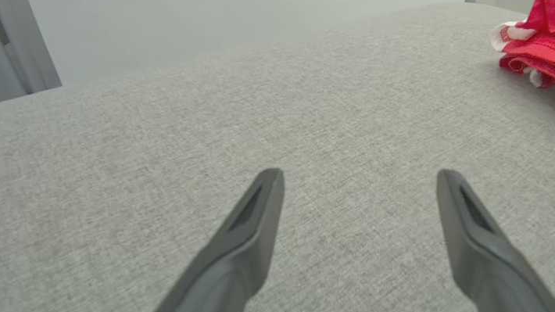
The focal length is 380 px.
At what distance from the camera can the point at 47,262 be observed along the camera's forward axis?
151mm

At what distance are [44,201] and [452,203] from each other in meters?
0.168

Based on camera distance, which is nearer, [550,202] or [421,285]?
[421,285]

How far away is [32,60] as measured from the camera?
537 millimetres

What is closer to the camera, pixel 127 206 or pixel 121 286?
pixel 121 286

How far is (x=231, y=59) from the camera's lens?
12.64 inches

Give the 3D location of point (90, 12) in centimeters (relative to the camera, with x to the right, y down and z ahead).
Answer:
(-23.8, -18.6, 53.9)

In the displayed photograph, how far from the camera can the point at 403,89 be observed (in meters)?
0.250

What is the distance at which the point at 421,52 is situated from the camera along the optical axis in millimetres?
307

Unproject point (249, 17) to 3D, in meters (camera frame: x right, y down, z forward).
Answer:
(-0.043, -0.230, 0.653)

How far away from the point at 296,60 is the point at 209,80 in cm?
7.1

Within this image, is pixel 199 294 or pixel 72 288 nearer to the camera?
pixel 199 294

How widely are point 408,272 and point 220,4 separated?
57.3cm

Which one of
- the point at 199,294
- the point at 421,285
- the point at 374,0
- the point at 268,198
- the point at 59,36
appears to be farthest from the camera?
the point at 374,0

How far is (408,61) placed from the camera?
0.949 feet

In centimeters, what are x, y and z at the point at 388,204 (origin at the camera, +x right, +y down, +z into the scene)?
(4.9, 2.1, 16.3)

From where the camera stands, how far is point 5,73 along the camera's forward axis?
52.8cm

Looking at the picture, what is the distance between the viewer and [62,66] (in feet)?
1.825

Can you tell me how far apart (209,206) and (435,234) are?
95mm

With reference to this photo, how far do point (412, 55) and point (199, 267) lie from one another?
0.277 m

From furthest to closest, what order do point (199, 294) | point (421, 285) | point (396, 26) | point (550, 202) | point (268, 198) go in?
point (396, 26) > point (550, 202) > point (421, 285) > point (268, 198) > point (199, 294)

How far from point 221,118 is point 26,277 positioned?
0.117 metres

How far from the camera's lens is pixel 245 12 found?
647 millimetres
